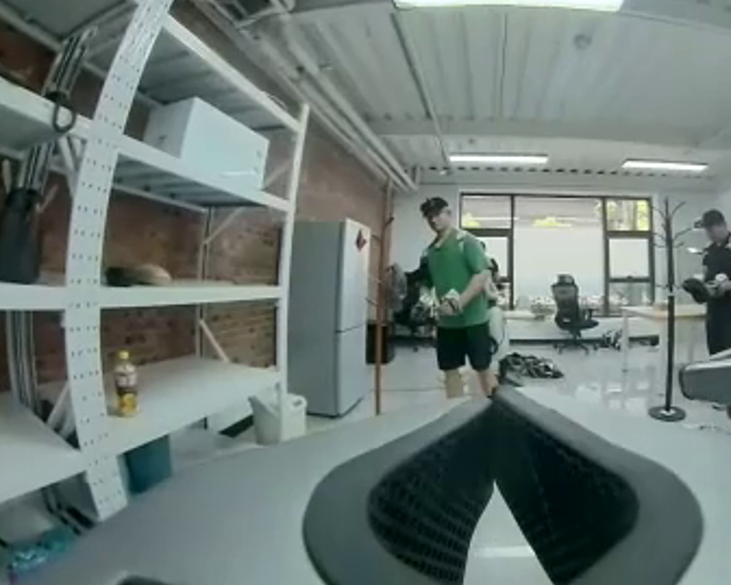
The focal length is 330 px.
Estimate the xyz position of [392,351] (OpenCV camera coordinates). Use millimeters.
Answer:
(348, 802, 4593)

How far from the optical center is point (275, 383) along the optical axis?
1731 millimetres

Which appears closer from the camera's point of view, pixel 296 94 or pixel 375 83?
pixel 296 94

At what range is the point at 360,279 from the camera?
2.83 m

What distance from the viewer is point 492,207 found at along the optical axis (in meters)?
4.52

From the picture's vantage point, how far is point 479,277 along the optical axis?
2.06 m

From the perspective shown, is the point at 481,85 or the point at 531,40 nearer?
the point at 531,40

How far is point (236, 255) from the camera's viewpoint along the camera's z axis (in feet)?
7.68

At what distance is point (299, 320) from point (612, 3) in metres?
2.86

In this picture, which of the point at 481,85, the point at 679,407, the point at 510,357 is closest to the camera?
the point at 679,407

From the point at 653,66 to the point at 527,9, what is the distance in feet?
4.17

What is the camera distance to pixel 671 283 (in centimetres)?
174.1

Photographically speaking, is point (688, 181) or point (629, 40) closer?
point (629, 40)

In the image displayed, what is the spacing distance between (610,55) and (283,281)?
110.60 inches

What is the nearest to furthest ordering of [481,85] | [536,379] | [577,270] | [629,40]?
[629,40], [481,85], [536,379], [577,270]

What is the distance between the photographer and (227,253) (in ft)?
7.41

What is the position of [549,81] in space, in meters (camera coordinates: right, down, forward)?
(1.508, -1.878, 2.211)

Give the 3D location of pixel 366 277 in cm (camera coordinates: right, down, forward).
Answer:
(0.5, -13.0, 295.0)

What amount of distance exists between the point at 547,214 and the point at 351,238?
125.19 inches

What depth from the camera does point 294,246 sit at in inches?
103.86

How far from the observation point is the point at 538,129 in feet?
9.64

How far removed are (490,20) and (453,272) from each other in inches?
71.45

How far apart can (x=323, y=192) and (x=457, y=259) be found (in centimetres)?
176.4
